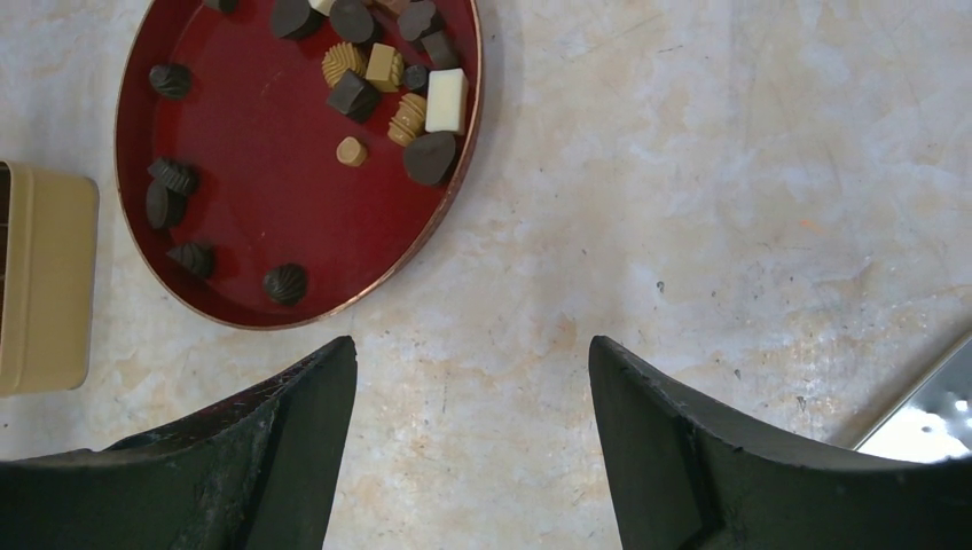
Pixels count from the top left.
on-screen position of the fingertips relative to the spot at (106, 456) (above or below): Above.
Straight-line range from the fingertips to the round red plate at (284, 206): 9.8 inches.
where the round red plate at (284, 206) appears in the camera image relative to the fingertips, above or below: Above.
